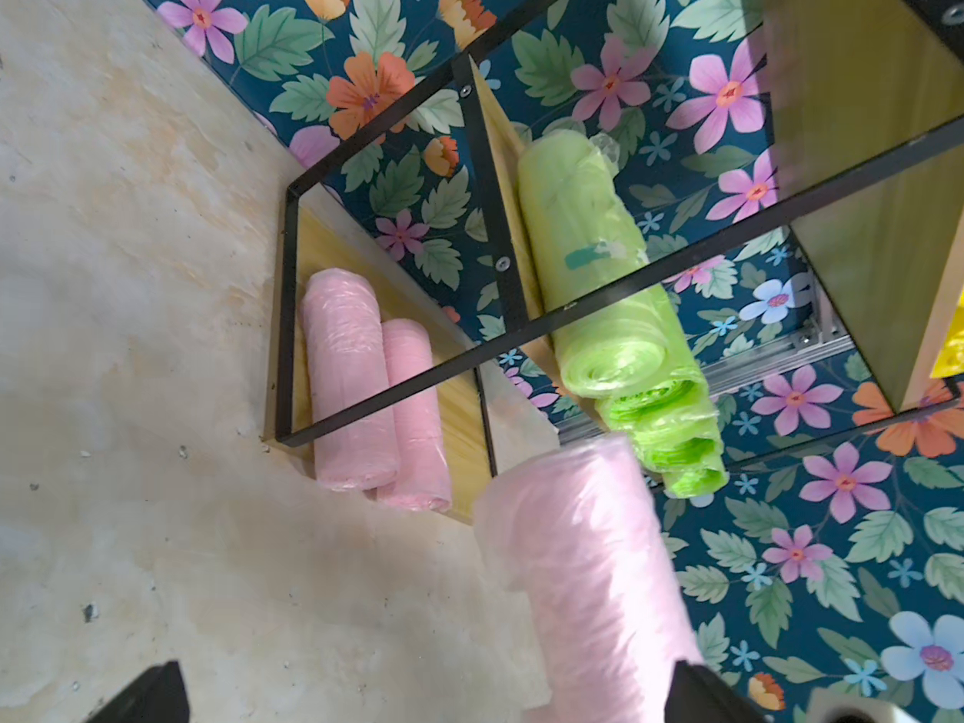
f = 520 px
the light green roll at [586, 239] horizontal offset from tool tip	Right 7.4 cm.
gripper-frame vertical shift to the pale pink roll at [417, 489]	Down 12.0 cm.
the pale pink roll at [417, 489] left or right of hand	Left.
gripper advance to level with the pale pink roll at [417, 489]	22.3 cm.
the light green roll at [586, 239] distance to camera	25.4 cm.
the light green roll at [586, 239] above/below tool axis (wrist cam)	Up 3.9 cm.
